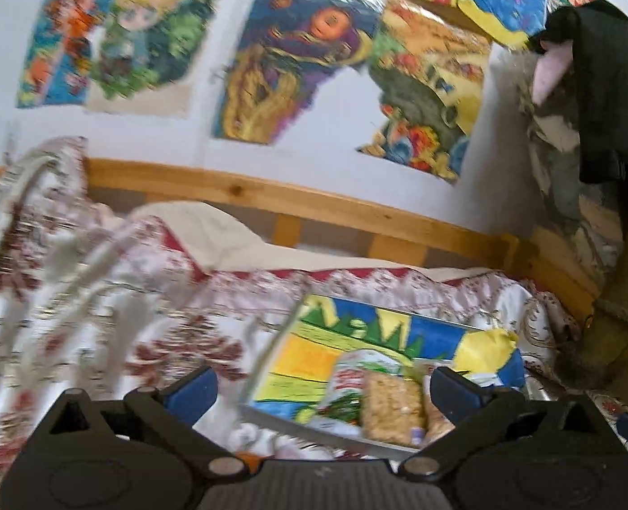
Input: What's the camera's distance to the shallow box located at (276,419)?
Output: 32.5 centimeters.
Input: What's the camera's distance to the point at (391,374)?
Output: 37.8 centimeters.
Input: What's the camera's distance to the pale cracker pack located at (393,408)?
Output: 33.1 centimeters.
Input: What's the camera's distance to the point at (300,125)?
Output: 62.6 centimeters.
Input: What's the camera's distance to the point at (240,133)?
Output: 61.9 centimeters.
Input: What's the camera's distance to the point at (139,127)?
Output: 58.7 centimeters.
